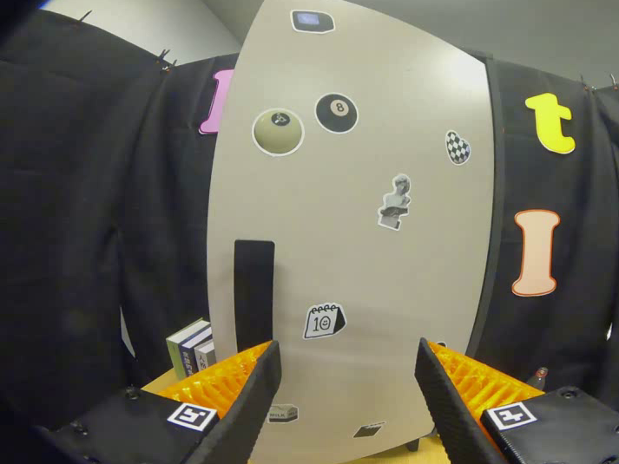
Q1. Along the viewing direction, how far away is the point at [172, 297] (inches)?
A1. 36.6 inches

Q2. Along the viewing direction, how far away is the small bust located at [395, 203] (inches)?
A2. 10.8 inches

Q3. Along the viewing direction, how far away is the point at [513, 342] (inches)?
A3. 26.8 inches

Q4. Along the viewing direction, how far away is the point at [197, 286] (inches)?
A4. 36.7 inches

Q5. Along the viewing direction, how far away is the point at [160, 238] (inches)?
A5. 36.2 inches

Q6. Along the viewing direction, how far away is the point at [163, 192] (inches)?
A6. 36.3 inches

